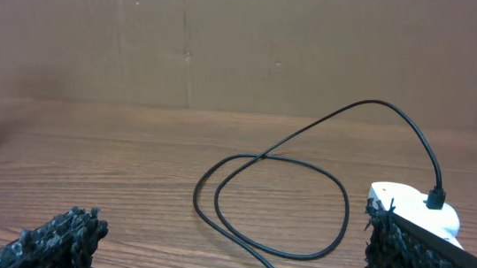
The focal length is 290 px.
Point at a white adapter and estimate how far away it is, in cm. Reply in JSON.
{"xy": [438, 221], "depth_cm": 27.4}
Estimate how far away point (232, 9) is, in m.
0.558
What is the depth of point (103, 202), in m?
0.372
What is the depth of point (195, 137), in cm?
52.9
